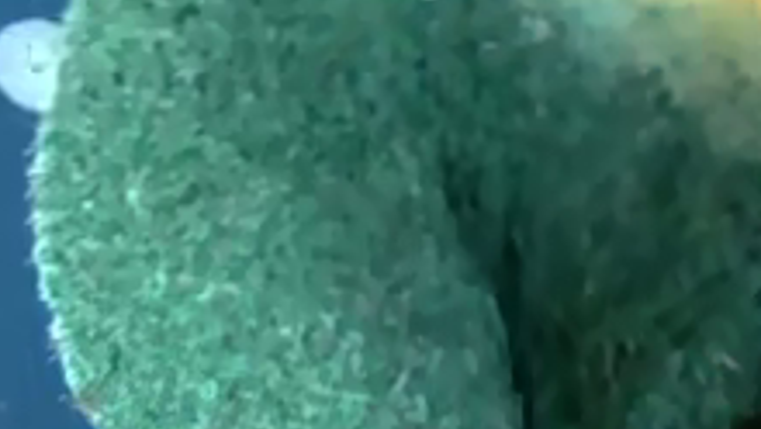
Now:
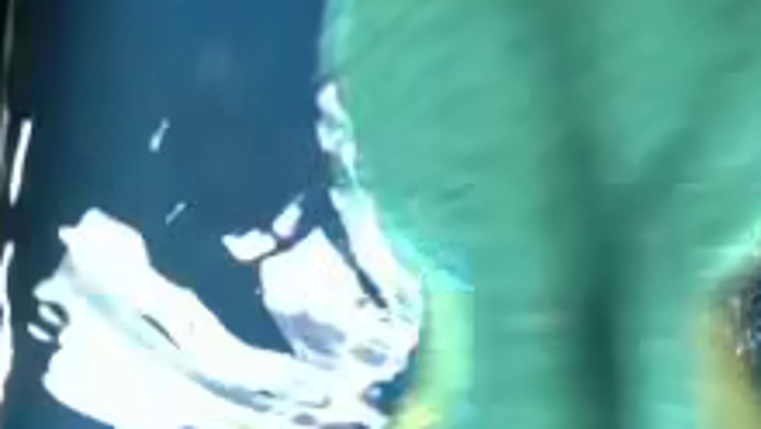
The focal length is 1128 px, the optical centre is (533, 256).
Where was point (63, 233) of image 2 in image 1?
out of view
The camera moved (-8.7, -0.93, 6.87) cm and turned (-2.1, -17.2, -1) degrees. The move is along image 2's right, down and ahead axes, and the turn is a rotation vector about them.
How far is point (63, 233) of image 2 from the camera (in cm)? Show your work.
Match in image 1: out of view, so can't triangulate
Depth ≈ 17.5 cm
